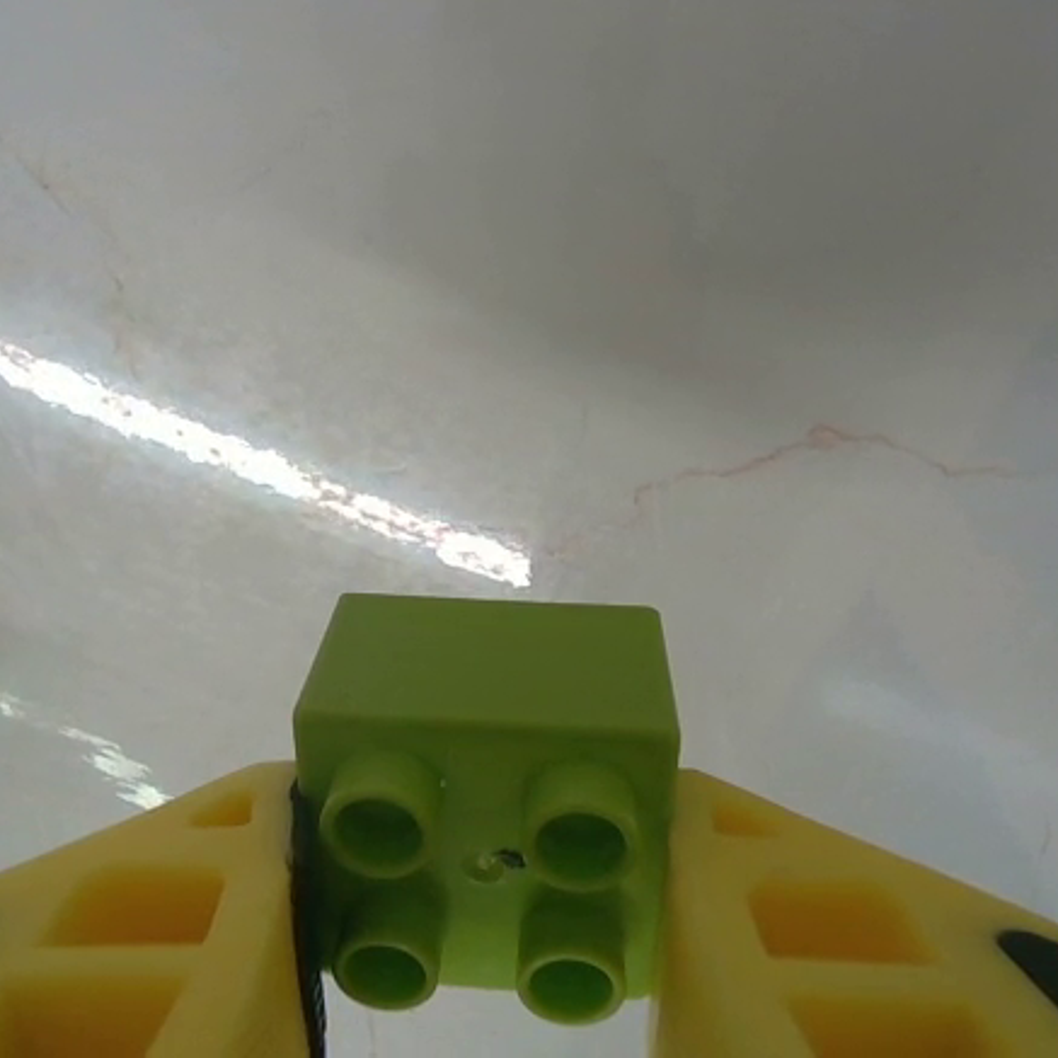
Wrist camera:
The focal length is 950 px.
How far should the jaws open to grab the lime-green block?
3.0 centimeters
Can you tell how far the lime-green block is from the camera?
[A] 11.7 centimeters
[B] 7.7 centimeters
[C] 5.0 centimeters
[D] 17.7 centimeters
B
